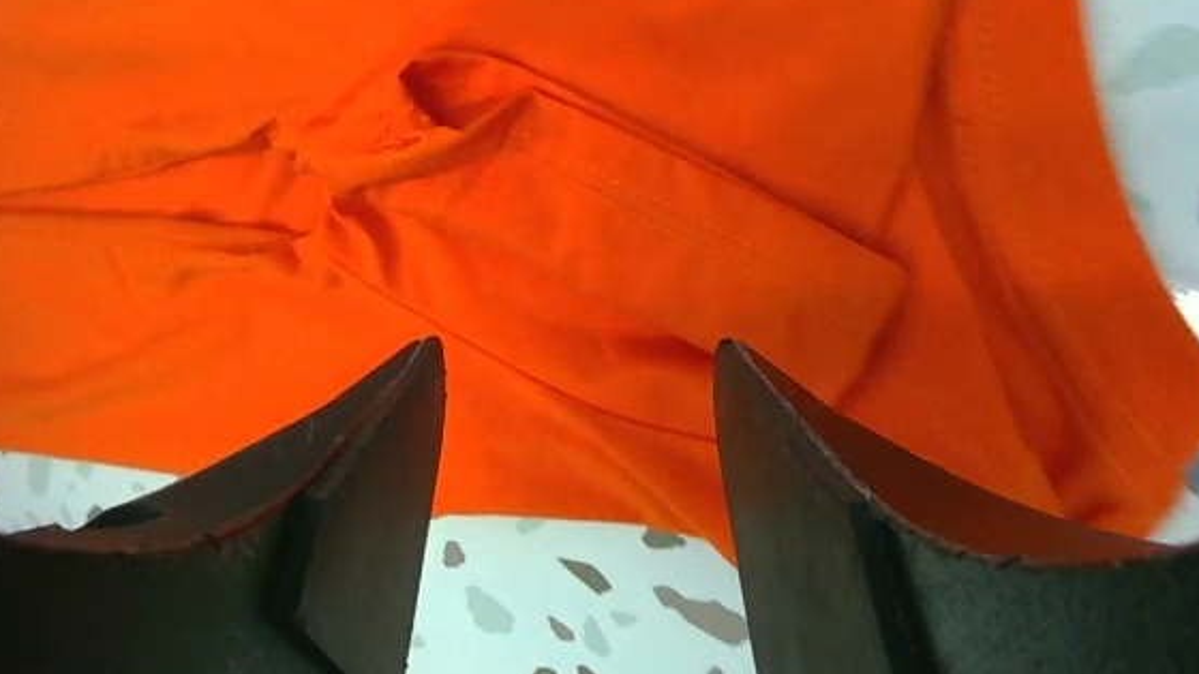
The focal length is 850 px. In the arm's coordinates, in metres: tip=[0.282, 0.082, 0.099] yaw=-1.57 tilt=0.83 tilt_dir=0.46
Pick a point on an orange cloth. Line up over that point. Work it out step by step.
Orange cloth: at (589, 58)
Spot straight below the gripper: (710, 287)
Error right in the picture ≈ -0.031 m
Error up in the picture ≈ 0.058 m
Picture right, in the arm's axes = (cos(yaw), sin(yaw)) = (cos(-1.57), sin(-1.57)) = (0.001, -1.000)
Picture up, in the arm's axes = (-sin(yaw), cos(yaw)) = (1.000, 0.001)
Move = error right × picture right + error up × picture up = -0.031 × (0.001, -1.000) + 0.058 × (1.000, 0.001) = (0.058, 0.031) m
New position = tip + move = (0.282, 0.082) + (0.058, 0.031) = (0.340, 0.113) m
Length of the move = √(0.058² + 0.031²) = 0.066 m
Lined up before moving (within 0.02 m)? 0.066 ≥ 0.02, so no
